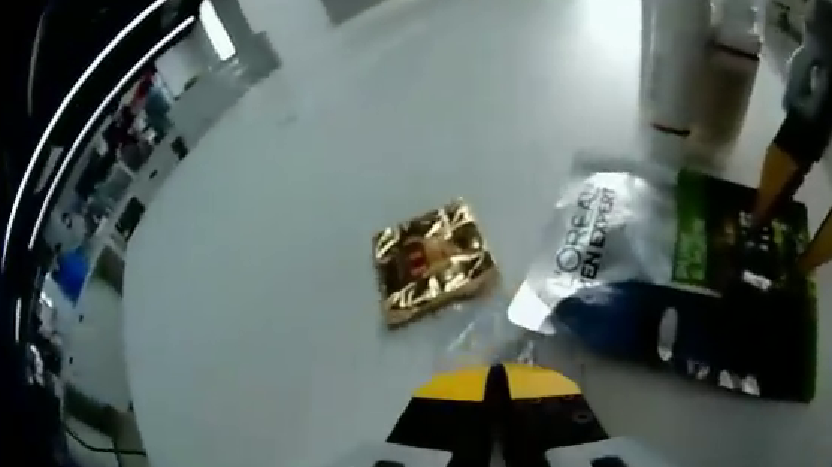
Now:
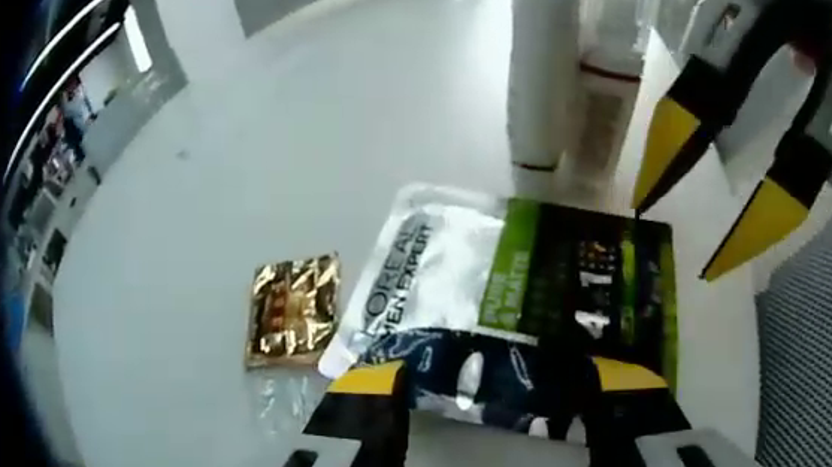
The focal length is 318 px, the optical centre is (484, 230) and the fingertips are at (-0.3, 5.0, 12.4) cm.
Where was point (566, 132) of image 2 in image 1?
[698, 102]
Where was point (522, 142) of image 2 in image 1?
[666, 105]
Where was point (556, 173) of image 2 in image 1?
[687, 139]
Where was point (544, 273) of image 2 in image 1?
[717, 237]
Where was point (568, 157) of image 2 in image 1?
[696, 126]
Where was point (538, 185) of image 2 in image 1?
[670, 148]
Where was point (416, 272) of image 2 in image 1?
[607, 229]
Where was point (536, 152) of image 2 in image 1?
[678, 118]
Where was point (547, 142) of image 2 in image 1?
[687, 108]
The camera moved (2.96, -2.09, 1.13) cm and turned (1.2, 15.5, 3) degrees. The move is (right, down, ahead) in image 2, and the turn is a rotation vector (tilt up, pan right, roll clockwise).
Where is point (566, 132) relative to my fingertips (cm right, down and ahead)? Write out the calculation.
Match in image 1: (698, 102)
Lens distortion: too large to triangulate
Depth by eye ≈ 13.4 cm
Right of the camera ≈ 3.7 cm
Down from the camera ≈ -4.4 cm
From the fingertips = (right, down, depth) − fingertips = (3.7, -4.4, 13.4) − (-0.3, 5.0, 12.4) = (4.0, -9.4, 1.0) cm
Would closing now pinch that exact spot? no
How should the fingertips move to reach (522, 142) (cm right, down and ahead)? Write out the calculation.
Match in image 1: (666, 105)
Lens distortion: too large to triangulate
Depth by eye ≈ 13.9 cm
Right of the camera ≈ 1.7 cm
Down from the camera ≈ -4.0 cm
From the fingertips = (right, down, depth) − fingertips = (1.7, -4.0, 13.9) − (-0.3, 5.0, 12.4) = (2.0, -9.0, 1.5) cm
Would closing now pinch that exact spot? no
